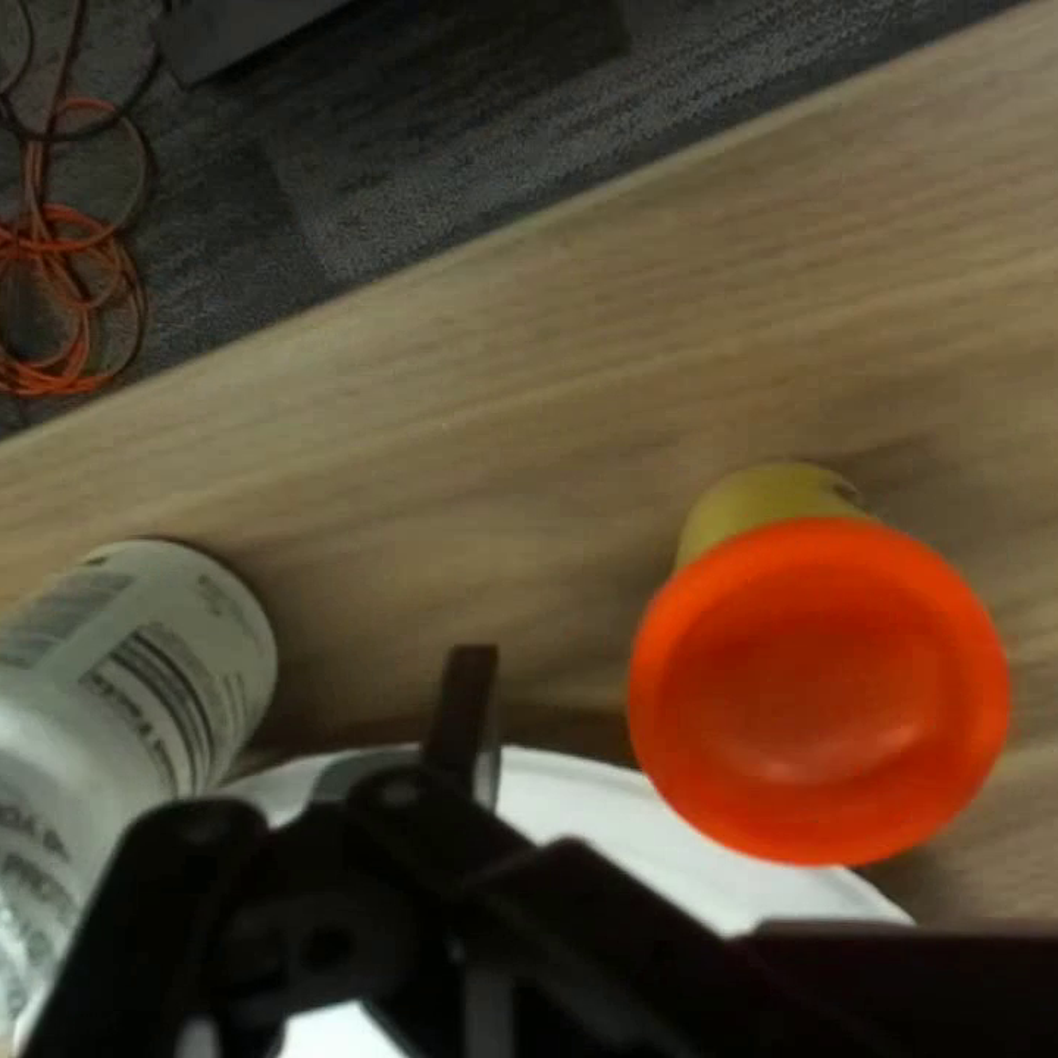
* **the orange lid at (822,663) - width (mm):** 50
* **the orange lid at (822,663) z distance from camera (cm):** 14.7
